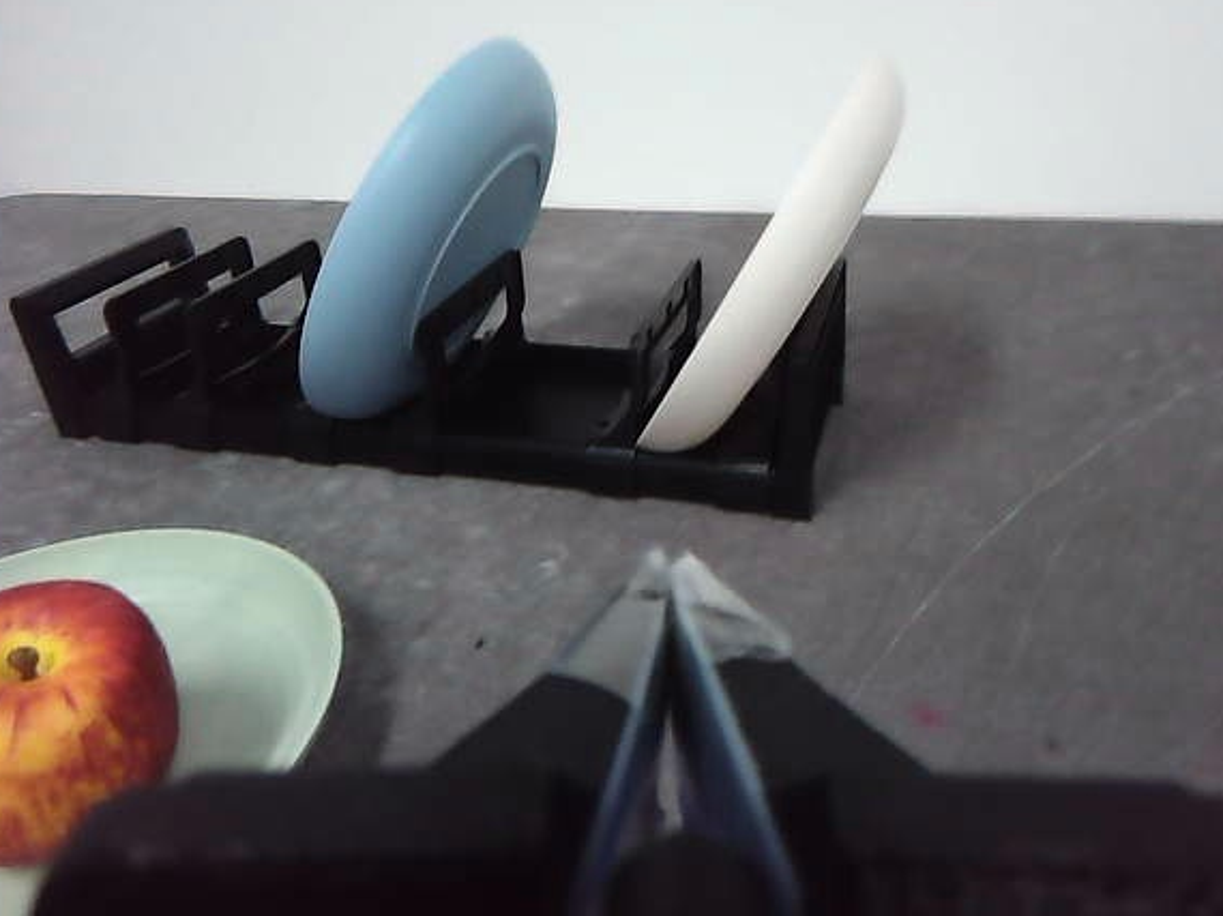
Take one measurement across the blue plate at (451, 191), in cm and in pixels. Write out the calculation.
Real span ≈ 18.2 cm
Opposite edges: (312, 407), (540, 66)
Apparent span = √((540 - 312)² + (407 - 66)²) = 410 px
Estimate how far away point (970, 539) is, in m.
0.396
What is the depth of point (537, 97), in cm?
43.8
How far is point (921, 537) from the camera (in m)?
0.399
